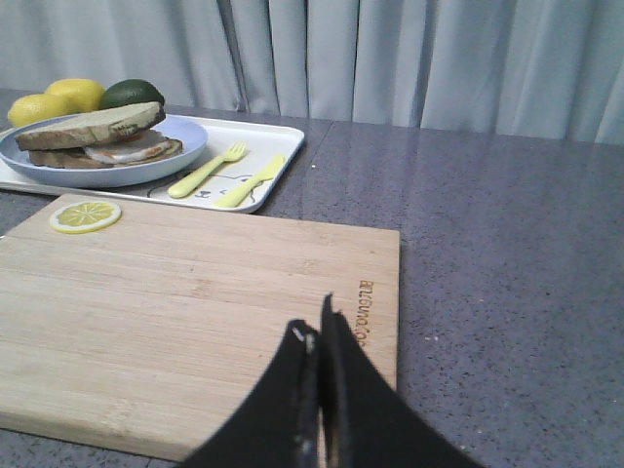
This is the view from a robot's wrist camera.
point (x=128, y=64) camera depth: 81.8 cm
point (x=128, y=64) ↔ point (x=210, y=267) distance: 58.2 cm
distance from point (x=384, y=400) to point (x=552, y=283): 37.6 cm
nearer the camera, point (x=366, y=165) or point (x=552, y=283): point (x=552, y=283)
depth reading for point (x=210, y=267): 37.6 cm
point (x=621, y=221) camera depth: 50.2 cm
